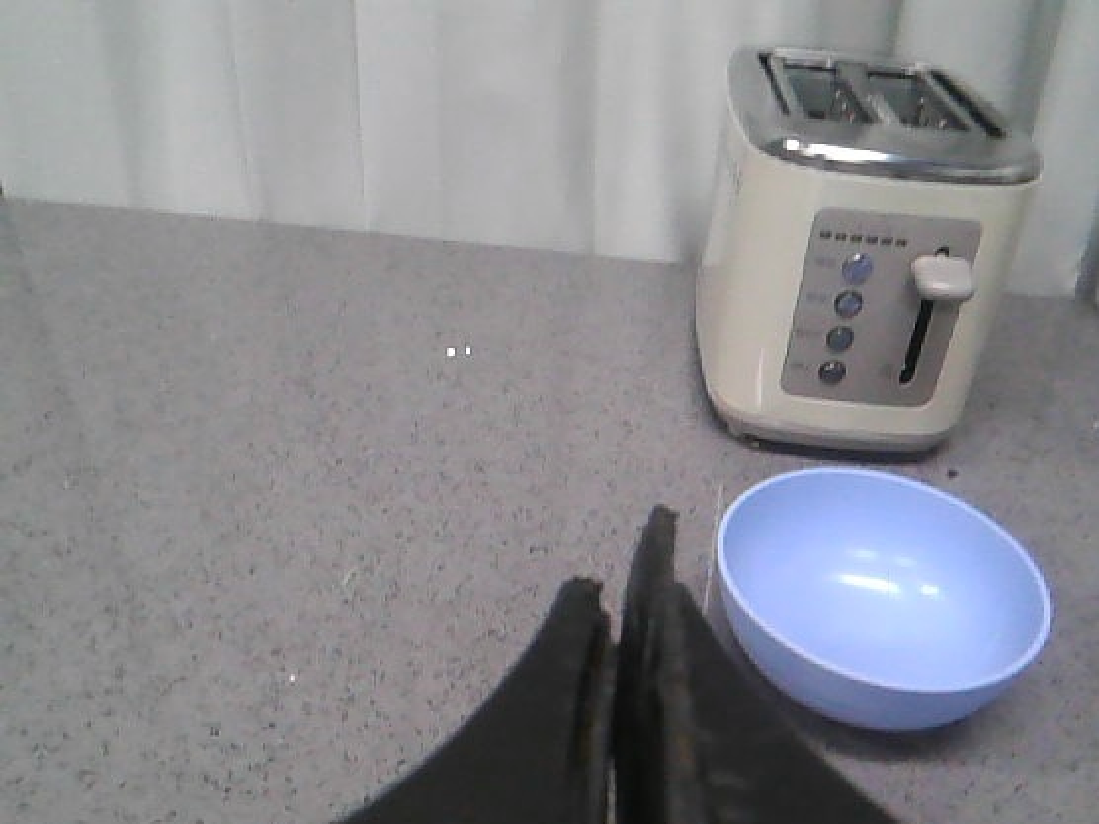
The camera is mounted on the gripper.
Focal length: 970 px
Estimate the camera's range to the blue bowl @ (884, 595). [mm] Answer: 446mm
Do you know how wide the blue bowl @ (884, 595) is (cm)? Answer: 13.2cm
